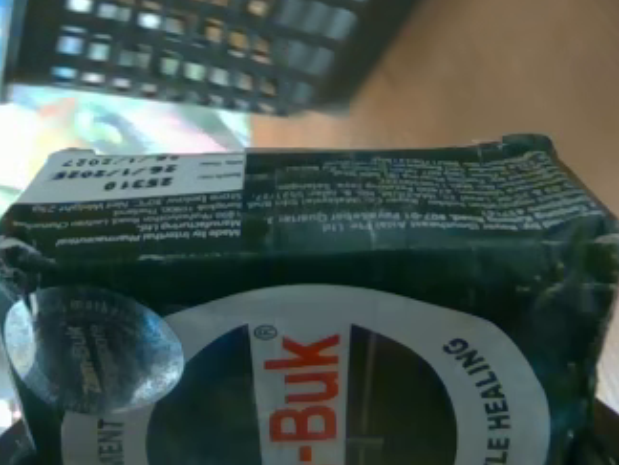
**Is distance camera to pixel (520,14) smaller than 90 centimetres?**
yes

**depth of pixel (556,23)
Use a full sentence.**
The estimated depth of pixel (556,23) from the camera is 33.3 centimetres.

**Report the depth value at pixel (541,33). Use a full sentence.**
Pixel (541,33) sits 34.2 centimetres from the camera.

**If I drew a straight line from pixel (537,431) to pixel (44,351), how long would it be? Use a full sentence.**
From pixel (537,431) to pixel (44,351) it is 5.4 centimetres.

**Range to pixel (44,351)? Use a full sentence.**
Pixel (44,351) has a depth from the camera of 6.4 centimetres.

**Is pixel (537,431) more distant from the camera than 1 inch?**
yes

